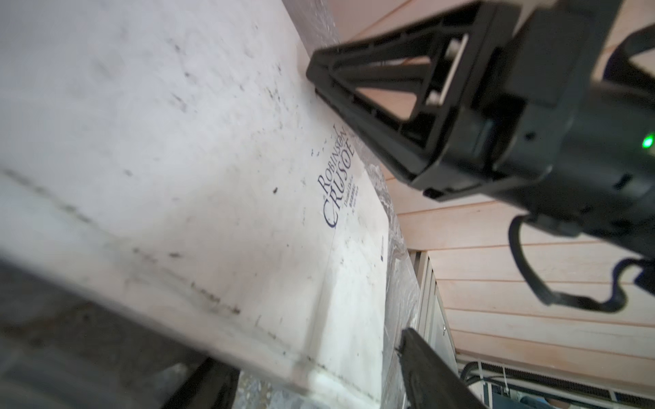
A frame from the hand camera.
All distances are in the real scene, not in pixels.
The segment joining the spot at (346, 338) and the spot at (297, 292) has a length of 57 millimeters.
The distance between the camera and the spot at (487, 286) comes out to 397 millimeters.
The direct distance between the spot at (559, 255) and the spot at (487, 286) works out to 110 millimeters.
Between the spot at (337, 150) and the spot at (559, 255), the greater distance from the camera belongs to the spot at (559, 255).
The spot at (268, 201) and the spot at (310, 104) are 79 millimeters apart.
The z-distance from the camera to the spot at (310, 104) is 147 millimeters.
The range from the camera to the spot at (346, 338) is 140 millimeters.
